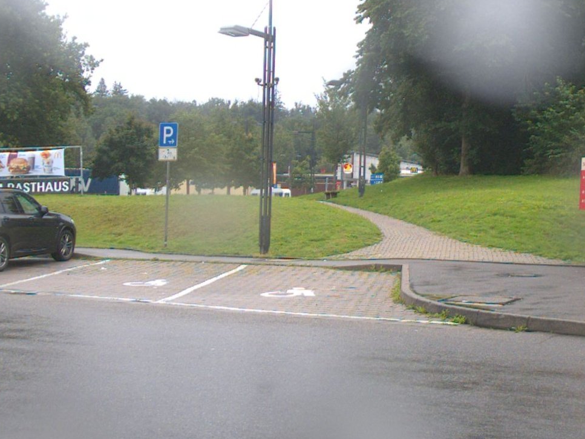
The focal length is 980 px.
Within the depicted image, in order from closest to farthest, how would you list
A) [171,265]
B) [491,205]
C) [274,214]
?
[171,265]
[274,214]
[491,205]

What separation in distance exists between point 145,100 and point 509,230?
10.3 metres

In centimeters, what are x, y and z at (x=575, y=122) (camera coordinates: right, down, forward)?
(1169, -383, 3977)

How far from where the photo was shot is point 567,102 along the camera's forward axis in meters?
39.6

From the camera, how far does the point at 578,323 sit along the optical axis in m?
10.7

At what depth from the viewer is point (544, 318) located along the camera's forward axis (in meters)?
11.0

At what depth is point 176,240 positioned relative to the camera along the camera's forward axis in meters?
27.5

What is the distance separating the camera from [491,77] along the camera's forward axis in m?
43.6

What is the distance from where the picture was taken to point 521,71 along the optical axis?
4341 centimetres

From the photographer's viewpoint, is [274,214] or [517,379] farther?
[274,214]

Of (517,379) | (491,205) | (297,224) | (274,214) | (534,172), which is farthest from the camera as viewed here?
(534,172)

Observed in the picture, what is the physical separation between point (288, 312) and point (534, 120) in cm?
3164

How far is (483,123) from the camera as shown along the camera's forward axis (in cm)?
4496

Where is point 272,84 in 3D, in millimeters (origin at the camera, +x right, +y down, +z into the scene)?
(-464, -3045, 23150)

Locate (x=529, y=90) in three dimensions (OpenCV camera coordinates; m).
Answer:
(10.48, -5.43, 42.61)

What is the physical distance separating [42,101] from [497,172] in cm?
2504

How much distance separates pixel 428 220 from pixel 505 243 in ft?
24.6

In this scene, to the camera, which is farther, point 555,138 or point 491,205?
point 555,138

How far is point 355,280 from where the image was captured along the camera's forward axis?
1734 centimetres

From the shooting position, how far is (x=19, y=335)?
11.1 metres

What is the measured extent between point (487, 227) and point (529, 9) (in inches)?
635

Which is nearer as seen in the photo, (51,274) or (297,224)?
(51,274)

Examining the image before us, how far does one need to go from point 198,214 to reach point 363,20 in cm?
1963
